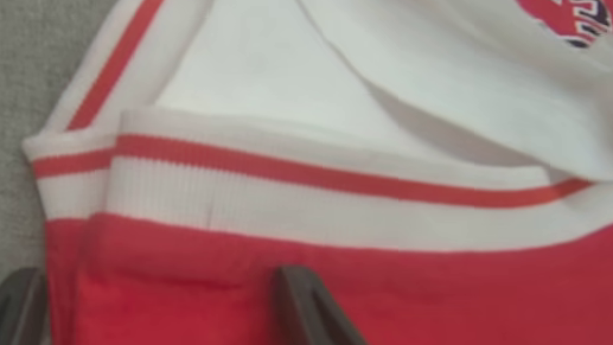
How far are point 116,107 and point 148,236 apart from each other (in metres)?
0.028

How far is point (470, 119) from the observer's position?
13.6cm

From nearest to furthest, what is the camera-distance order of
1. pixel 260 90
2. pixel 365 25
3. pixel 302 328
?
pixel 302 328 → pixel 260 90 → pixel 365 25

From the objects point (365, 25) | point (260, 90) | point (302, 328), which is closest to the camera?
point (302, 328)

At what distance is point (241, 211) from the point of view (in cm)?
10.2

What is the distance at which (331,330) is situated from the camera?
0.301 ft

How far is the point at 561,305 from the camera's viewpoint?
13.6 cm

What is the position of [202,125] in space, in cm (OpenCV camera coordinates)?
(-1.8, -0.8, 10.1)

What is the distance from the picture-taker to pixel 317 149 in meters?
0.111

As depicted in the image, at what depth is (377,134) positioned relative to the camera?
12.8 centimetres

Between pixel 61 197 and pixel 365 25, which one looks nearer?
pixel 61 197

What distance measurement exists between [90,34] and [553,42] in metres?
0.103

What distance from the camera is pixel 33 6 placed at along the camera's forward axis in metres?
0.123

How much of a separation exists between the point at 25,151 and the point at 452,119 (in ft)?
0.286

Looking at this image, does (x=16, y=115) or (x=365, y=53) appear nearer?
(x=16, y=115)

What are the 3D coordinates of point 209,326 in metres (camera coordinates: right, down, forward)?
(-0.016, 0.026, 0.096)

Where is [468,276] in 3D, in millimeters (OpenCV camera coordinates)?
(31, 21, 123)

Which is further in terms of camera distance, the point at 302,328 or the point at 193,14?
the point at 193,14

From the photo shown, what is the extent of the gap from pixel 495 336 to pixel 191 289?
64 mm

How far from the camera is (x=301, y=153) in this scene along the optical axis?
11.0 centimetres

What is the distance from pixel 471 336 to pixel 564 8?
0.545 feet

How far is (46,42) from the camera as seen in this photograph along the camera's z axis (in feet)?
0.389

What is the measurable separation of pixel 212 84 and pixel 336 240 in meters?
0.037
